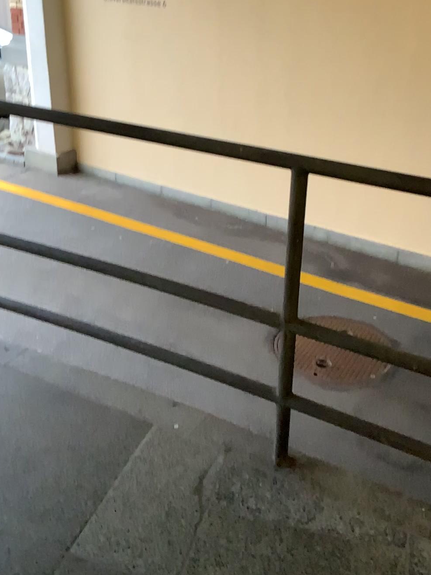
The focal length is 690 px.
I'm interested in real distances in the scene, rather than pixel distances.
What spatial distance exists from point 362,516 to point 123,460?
0.70 m

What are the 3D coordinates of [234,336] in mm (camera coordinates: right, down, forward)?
(125, 311, 4463)

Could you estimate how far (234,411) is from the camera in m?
3.48

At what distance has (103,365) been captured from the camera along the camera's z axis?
3.83m

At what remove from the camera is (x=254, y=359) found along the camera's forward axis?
167 inches

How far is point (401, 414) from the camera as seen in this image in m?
3.70

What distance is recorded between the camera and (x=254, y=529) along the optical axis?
1842 mm

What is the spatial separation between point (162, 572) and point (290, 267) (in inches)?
31.7

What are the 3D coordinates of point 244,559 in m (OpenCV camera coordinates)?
(0.07, 0.67, 1.76)

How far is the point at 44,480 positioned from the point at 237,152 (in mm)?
1065

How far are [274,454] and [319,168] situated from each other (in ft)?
3.09

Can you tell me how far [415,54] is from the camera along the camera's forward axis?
190 inches

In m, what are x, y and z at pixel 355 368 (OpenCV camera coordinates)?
(0.84, 0.49, 4.16)

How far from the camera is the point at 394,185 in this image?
5.05 ft

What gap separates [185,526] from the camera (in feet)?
6.07

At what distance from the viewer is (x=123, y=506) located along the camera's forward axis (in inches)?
75.3
